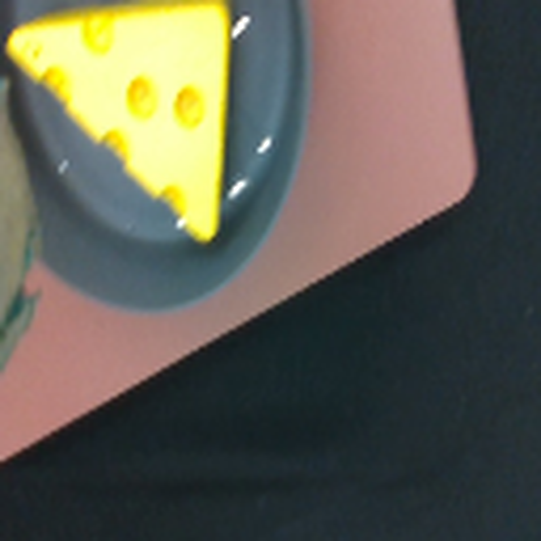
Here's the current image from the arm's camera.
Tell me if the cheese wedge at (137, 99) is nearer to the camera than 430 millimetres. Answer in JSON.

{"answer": true}

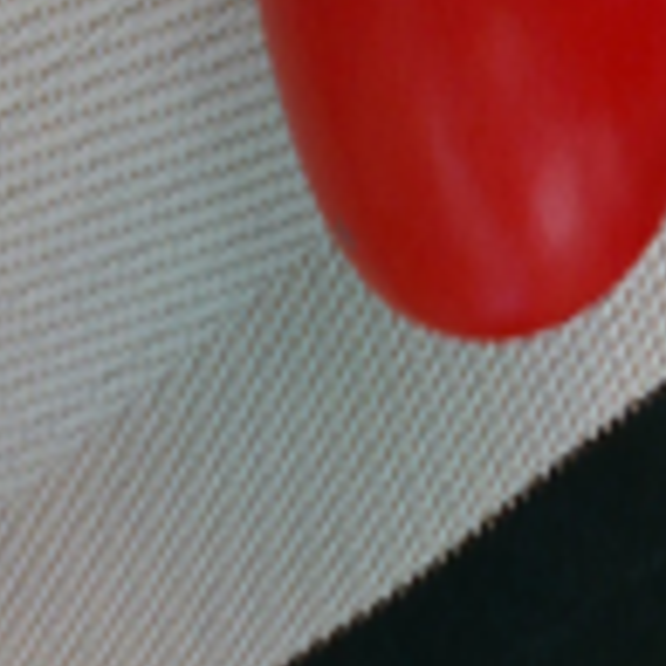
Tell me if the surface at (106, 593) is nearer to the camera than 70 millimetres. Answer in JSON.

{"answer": false}

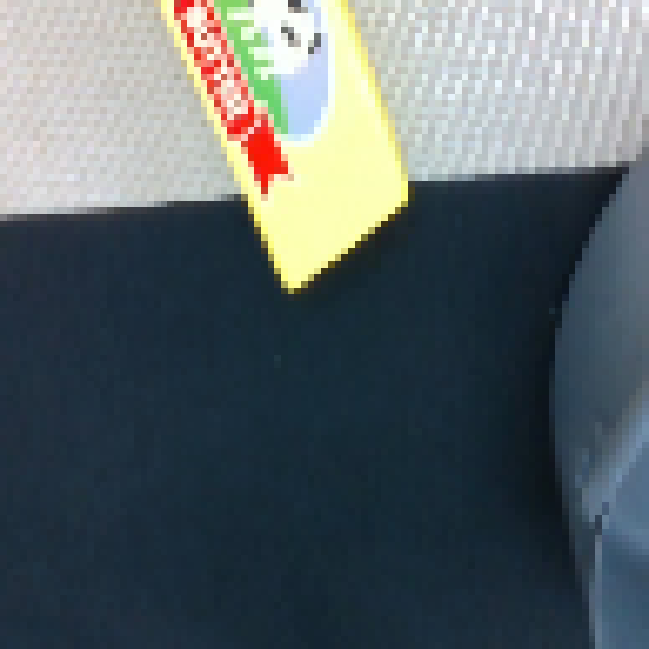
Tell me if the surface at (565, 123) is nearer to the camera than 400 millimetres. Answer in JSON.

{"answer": true}

